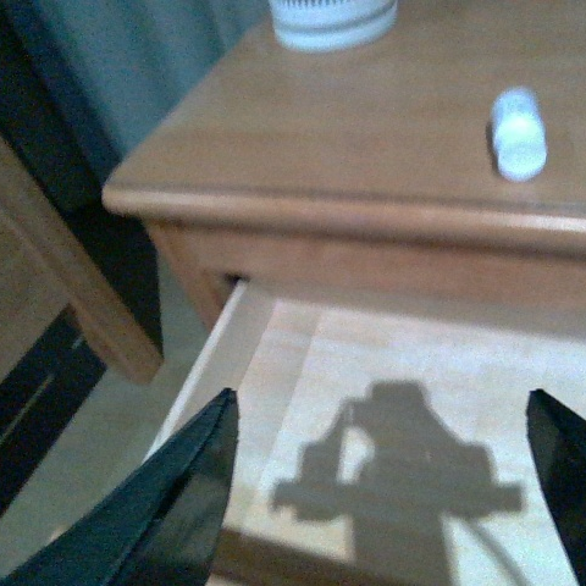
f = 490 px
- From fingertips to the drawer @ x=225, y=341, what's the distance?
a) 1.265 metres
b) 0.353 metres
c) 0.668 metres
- b) 0.353 metres
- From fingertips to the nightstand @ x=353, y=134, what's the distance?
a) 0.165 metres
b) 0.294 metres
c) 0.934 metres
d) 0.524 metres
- b) 0.294 metres
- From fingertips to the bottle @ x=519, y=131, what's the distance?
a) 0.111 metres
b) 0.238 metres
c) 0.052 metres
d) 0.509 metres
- b) 0.238 metres
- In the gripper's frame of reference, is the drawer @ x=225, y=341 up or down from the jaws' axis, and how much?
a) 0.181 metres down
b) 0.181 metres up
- a) 0.181 metres down
